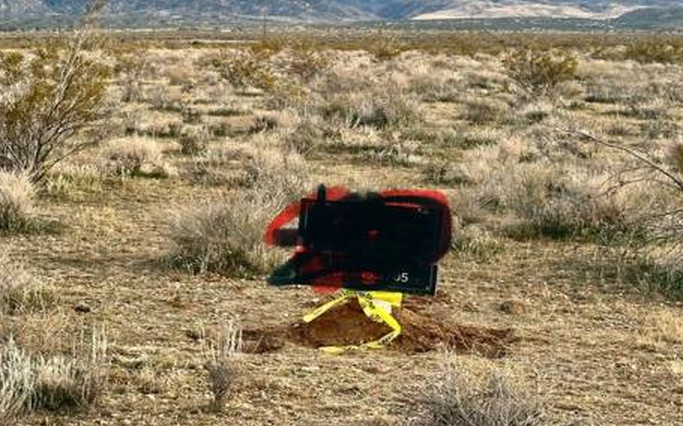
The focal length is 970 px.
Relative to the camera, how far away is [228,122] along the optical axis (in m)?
19.7

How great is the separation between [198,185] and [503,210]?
414cm

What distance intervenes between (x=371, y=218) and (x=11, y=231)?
5.56 meters

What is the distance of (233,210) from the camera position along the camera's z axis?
9.13 meters

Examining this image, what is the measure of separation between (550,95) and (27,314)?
66.6ft

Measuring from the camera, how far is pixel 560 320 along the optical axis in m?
7.55

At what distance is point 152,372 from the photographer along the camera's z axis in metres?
5.92

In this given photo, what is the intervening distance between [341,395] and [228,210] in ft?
12.2

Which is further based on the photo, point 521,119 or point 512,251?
point 521,119

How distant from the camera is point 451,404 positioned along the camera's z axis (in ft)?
16.4

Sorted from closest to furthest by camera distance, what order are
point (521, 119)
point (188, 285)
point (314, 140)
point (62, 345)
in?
point (62, 345) < point (188, 285) < point (314, 140) < point (521, 119)

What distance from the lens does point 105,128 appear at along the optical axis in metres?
18.2

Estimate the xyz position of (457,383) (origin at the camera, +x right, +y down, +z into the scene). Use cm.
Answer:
(60, 88, 513)

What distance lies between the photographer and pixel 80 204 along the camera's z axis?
11.6 meters

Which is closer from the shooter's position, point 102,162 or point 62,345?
point 62,345

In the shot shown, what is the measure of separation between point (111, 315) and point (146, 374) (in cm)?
153

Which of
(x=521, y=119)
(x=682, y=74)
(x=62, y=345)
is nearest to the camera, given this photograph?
(x=62, y=345)

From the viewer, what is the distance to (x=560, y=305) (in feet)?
26.2

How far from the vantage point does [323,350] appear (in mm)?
6511

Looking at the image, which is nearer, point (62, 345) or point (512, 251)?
point (62, 345)

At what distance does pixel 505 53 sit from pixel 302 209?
43359 mm

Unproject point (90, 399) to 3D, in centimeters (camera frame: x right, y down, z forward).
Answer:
(-140, 104, 547)

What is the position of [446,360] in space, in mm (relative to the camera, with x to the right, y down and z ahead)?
(653, 918, 6170)
